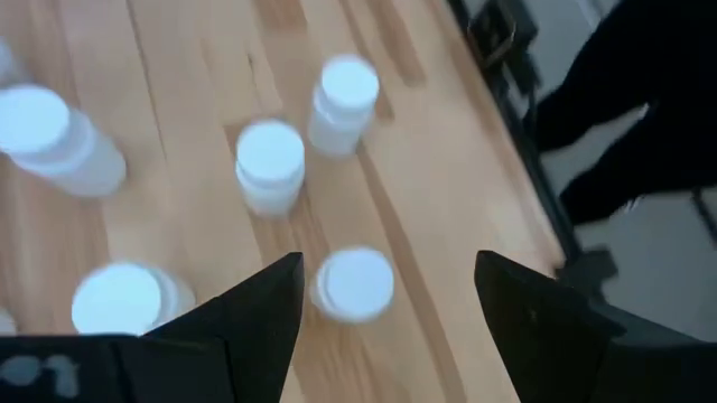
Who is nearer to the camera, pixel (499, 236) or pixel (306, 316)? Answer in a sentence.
Pretty sure it's pixel (306, 316).

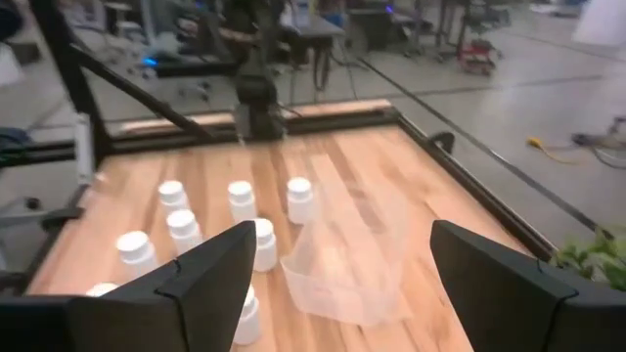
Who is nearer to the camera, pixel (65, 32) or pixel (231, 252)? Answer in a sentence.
Pretty sure it's pixel (231, 252).

